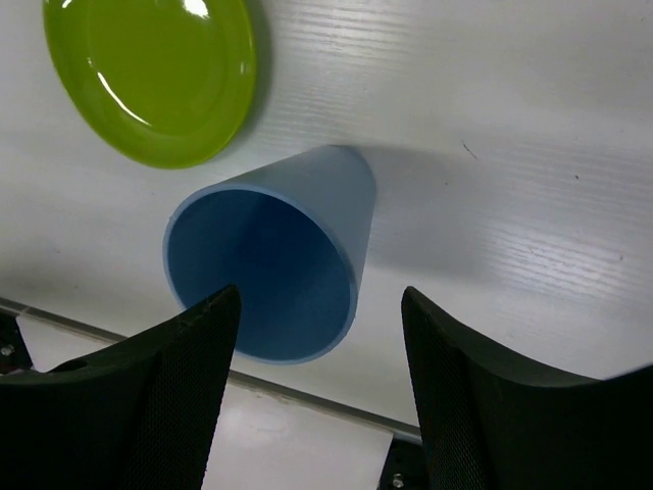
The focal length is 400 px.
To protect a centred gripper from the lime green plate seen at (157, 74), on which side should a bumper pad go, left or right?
left

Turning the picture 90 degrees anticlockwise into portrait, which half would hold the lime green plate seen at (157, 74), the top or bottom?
bottom

